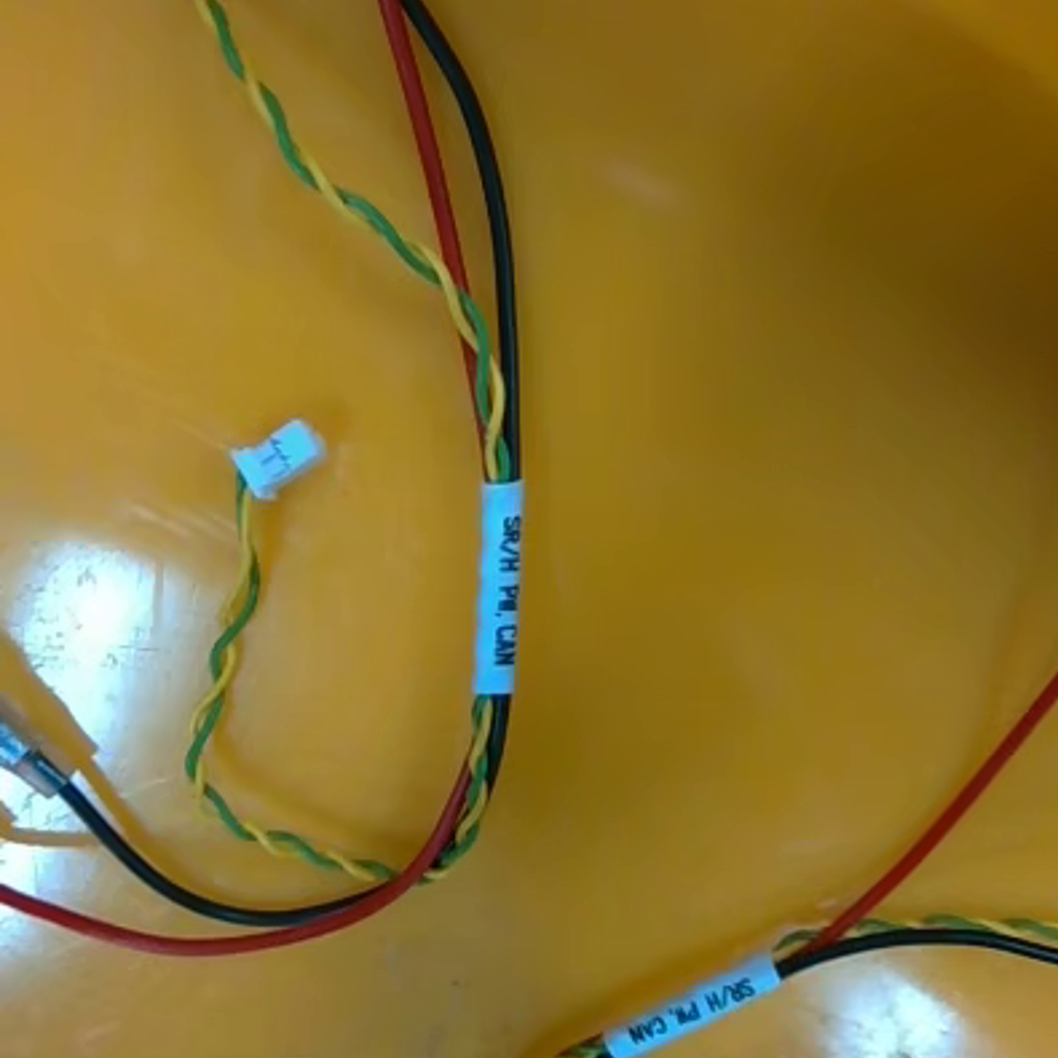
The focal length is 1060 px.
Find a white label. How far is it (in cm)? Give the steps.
Location: (751, 978)
Edges: (612, 1051), (775, 970)
Apparent size = √((775 − 612)² + (1051 − 970)²) = 182 px
Physical size ≈ 2.5 cm
Depth = focal length × physical size ÷ apparent size = 1060 × 2.5 ÷ 182 = 14.6 cm
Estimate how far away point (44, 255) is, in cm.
10.7
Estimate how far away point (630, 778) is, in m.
0.13
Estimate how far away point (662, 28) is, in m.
0.10
